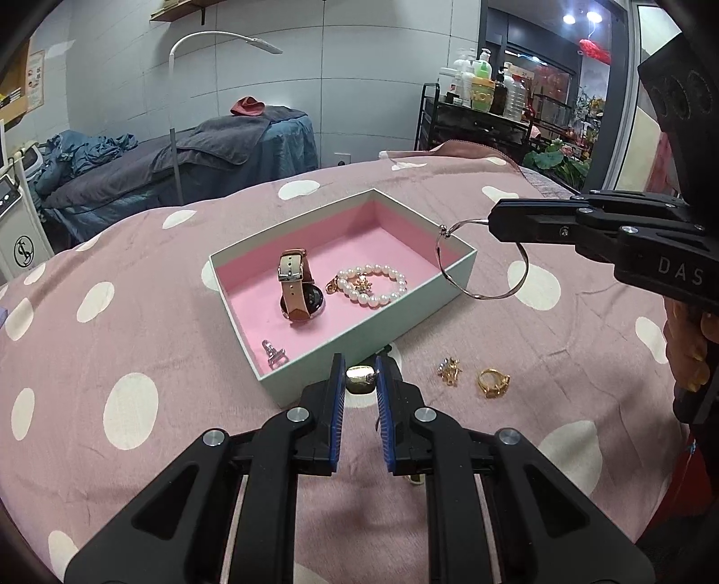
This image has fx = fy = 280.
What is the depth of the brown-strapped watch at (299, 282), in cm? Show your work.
Real size ≈ 6.0 cm
Endpoints: (296, 249), (303, 321)
Size in pixels = √((303 − 296)² + (321 − 249)²) = 72 px
Depth = focal length × real size ÷ size in pixels = 280 × 6.0 ÷ 72 = 23.3 cm
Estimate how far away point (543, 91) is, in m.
2.910
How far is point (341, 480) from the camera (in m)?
0.140
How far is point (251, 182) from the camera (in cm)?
78.6
